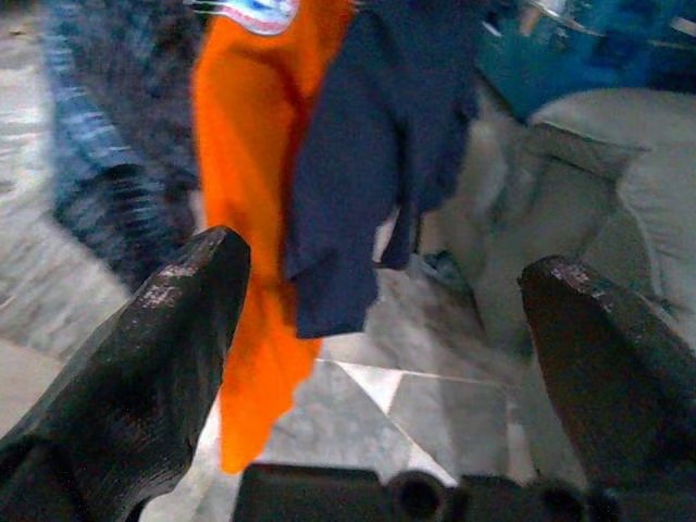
Q1. How far would I have to move to get from point (318,280) to the plaid garment at (103,163) in a straight line? Measure in m. Digits only.
A1. 0.19

Q2. Which is at less depth: the plaid garment at (103,163) or point (504,109)?
A2. plaid garment at (103,163)

Q3. Could you estimate how far point (332,232) is from the camera? Measure in m. Digits only.
A3. 0.32

Q4. Give me the direct distance from point (504,109) to point (195,274). Measure in m. Digits only.
A4. 0.87

Q5. Depth to point (412,185), please. Measure in m. Digits only.
A5. 0.41

Q6. Need the farther of point (300,222) and point (126,361) from the camera.
A6. point (300,222)

Q7. I'd like to know which is nearer the camera: point (318,280) or point (195,274).
A7. point (195,274)

